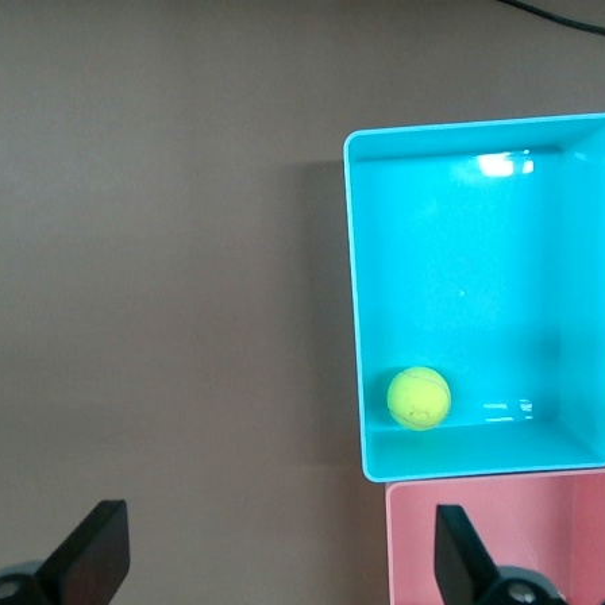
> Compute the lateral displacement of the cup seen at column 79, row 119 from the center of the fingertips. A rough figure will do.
Not found.
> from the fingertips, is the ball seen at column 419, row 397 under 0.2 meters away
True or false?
False.
